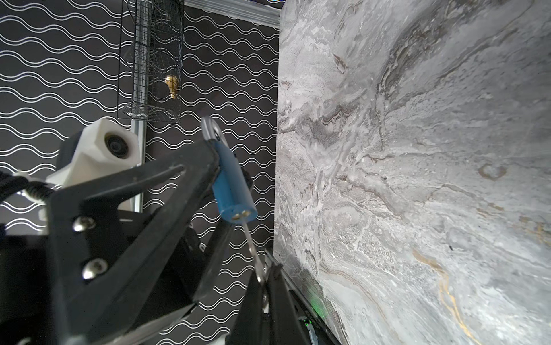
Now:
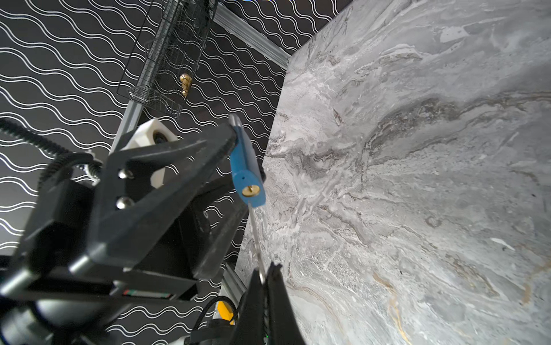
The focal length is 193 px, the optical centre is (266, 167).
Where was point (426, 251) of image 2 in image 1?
[486, 215]
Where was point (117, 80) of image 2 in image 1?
[115, 105]
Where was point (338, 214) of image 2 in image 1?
[360, 183]
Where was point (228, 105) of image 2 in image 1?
[227, 92]
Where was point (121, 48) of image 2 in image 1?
[110, 71]
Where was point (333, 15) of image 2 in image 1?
out of view
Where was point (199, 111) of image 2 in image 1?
[199, 108]
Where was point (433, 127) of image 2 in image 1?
[472, 27]
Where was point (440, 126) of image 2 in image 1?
[484, 20]
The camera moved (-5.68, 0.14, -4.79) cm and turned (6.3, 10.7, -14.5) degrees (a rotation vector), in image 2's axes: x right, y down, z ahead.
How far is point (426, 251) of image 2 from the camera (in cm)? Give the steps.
Same point in image 1: (486, 215)
Lens distortion: small, but non-square pixels can throw off triangulation
Depth: about 21.4 cm
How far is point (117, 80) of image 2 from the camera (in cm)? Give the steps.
Same point in image 1: (115, 105)
Lens distortion: small, but non-square pixels can throw off triangulation
Depth: about 50.6 cm
